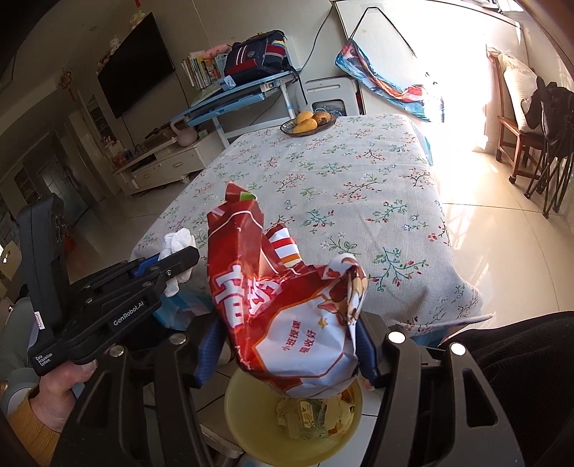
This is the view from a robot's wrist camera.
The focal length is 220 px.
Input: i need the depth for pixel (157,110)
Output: 1641 mm
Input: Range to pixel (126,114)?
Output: 1745 mm
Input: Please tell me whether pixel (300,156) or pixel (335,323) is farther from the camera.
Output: pixel (300,156)
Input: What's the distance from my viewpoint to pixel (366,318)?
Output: 88 mm
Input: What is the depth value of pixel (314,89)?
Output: 1056 mm
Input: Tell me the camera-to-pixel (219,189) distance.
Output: 409 mm
